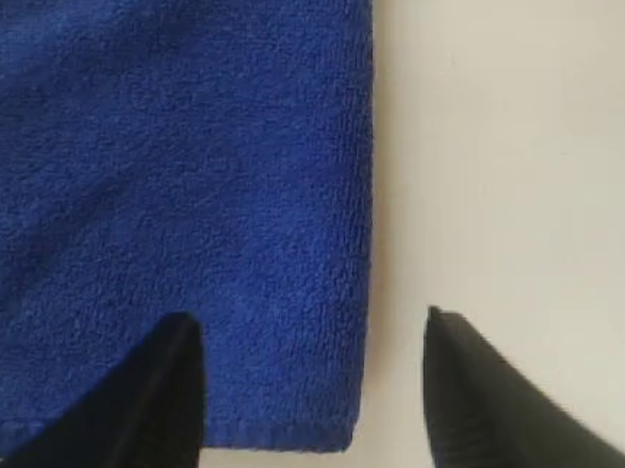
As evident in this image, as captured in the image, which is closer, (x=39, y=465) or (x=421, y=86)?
(x=39, y=465)

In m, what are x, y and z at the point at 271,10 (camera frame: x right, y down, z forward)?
(-0.010, -0.053, 0.166)

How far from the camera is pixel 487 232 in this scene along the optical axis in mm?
190

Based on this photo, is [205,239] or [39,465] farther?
[205,239]

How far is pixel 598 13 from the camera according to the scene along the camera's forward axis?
0.629 ft

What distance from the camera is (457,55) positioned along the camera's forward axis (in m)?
0.189

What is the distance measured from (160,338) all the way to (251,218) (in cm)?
6.2

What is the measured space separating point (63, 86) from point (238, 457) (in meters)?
0.101

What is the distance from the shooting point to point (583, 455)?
3.08 inches

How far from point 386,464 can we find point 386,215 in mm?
63

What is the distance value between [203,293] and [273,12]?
0.068 meters

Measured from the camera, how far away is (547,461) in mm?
80

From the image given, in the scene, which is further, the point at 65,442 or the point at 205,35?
the point at 205,35

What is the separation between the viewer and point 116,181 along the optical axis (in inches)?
6.68

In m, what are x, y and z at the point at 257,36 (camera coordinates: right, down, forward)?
(-0.013, -0.047, 0.167)

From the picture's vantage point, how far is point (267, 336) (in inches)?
6.36

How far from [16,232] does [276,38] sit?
76 mm

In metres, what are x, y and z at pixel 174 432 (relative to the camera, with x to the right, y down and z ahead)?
(-0.022, 0.031, 0.117)

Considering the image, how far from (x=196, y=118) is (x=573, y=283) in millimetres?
107

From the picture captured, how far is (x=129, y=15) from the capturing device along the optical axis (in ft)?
0.549

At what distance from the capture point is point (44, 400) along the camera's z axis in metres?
0.166
